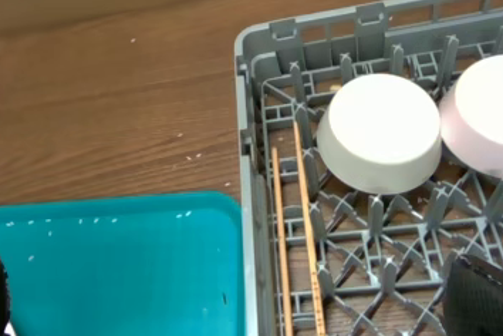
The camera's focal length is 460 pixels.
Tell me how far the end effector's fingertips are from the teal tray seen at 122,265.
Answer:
44.6 centimetres
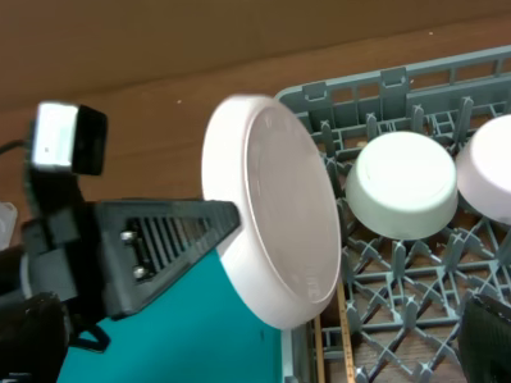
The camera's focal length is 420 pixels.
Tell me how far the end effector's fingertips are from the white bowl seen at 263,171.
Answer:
19.4 centimetres
